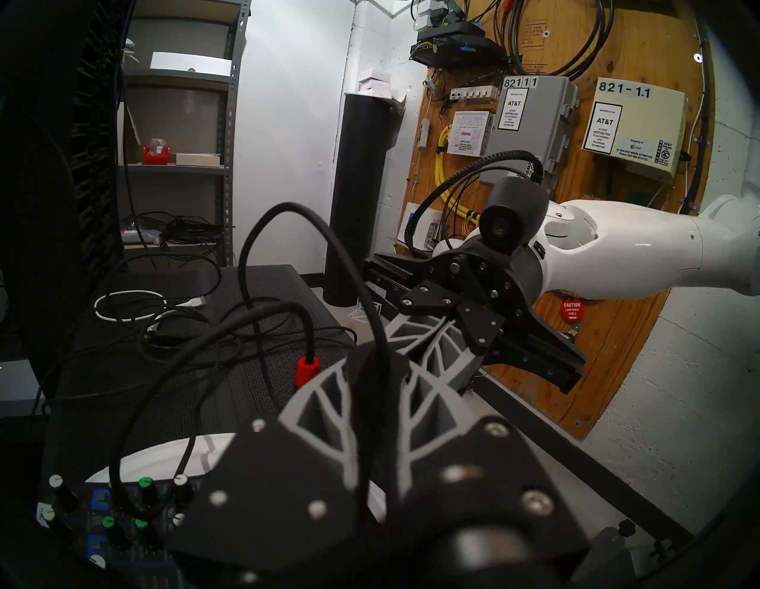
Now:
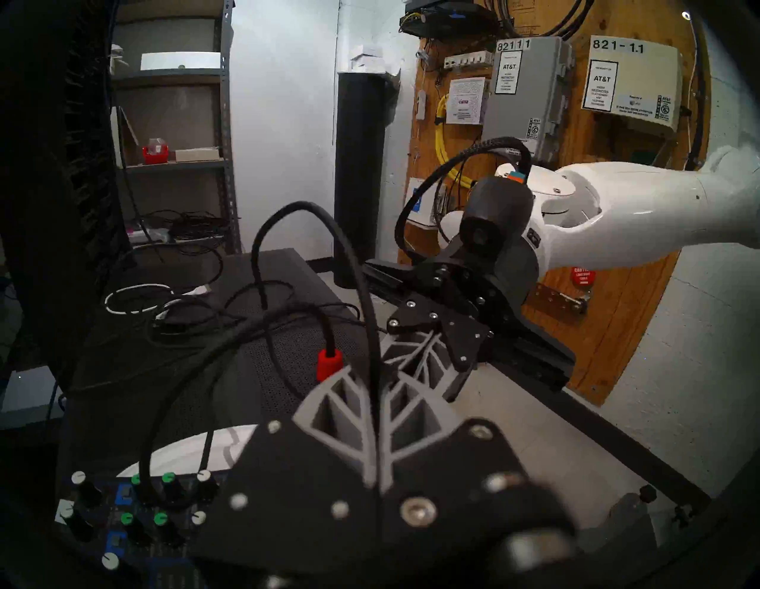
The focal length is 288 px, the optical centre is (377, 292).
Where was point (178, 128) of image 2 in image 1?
[181, 131]
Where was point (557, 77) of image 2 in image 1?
[561, 116]
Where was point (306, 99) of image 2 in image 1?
[311, 116]
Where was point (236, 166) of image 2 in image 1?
[235, 175]
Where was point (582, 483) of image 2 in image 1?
hidden
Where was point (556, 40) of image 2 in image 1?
[562, 80]
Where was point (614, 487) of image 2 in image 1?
[594, 520]
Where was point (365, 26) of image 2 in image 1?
[375, 50]
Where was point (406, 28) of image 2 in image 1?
[416, 56]
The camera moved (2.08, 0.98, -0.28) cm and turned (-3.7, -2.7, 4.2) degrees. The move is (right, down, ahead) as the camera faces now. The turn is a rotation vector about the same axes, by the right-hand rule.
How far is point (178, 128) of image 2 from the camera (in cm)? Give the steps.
In image 1: (181, 131)
Lens distortion: too large to triangulate
Estimated depth ~ 123.5 cm
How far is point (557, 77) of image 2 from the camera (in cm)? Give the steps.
In image 1: (561, 116)
Lens distortion: too large to triangulate
Estimated depth ~ 69.6 cm
